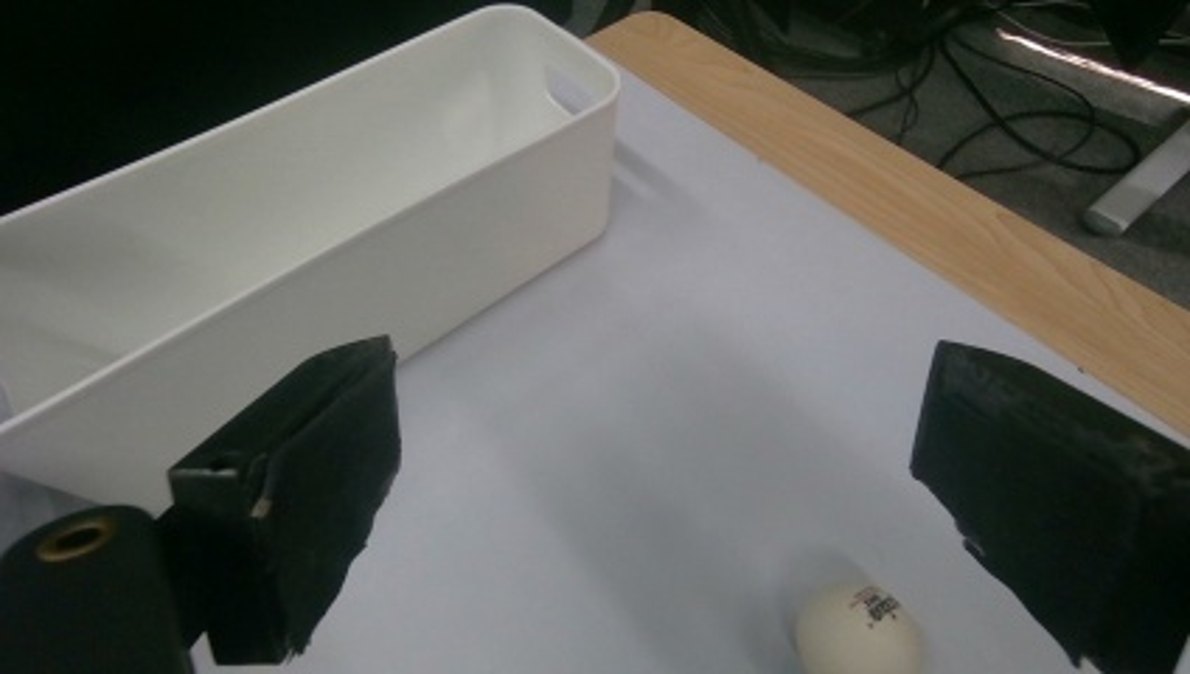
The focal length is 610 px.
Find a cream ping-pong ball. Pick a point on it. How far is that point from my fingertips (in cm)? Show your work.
Where the fingertips would meet: at (642, 371), depth ≈ 11.2 cm
Cream ping-pong ball: at (857, 636), depth ≈ 19.7 cm
Forward = object depth − fingertip depth = 19.7 − 11.2 = 8.5 cm
Right of the fingertips ≈ 7.7 cm
Down from the fingertips ≈ 9.1 cm
Distance = √(forward² + right² + down²) = √(8.5² + 7.7² + 9.1²) = 14.6 cm
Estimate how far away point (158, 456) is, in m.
0.230
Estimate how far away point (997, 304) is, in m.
0.335
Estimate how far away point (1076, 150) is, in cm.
127.1
